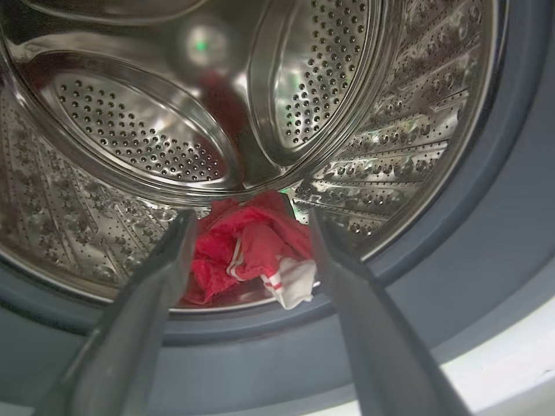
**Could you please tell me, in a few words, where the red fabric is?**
Inside the metal drum

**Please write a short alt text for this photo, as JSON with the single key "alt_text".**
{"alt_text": "A gripper reaching towards red and white fabric inside a washing machine drum"}

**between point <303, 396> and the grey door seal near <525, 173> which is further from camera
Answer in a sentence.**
From the camera's viewpoint, the farther of point <303, 396> and the grey door seal near <525, 173> is point <303, 396>.

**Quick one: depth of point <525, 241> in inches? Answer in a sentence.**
The distance from the camera to point <525, 241> comes out to 6.0 inches.

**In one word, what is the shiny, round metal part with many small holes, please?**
Drum

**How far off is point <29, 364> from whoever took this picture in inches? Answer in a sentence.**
The distance from the camera to point <29, 364> comes out to 5.7 inches.

